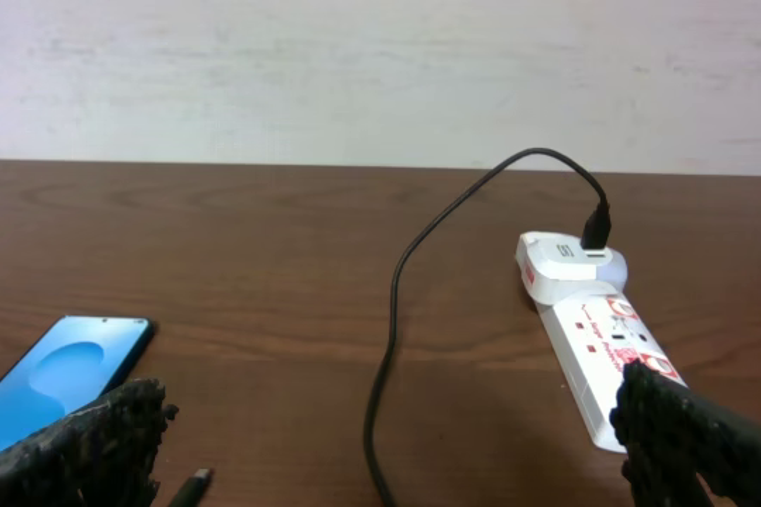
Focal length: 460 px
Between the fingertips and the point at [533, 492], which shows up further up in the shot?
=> the fingertips
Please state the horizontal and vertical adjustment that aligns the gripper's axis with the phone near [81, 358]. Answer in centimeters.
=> 20.2 cm left, then 12.3 cm down
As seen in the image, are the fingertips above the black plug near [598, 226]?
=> no
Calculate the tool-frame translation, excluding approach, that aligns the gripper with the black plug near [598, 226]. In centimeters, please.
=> 15.6 cm right, then 4.6 cm down
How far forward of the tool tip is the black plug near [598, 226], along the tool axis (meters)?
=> roughly 0.231 m
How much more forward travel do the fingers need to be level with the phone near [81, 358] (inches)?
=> roughly 7.0 in
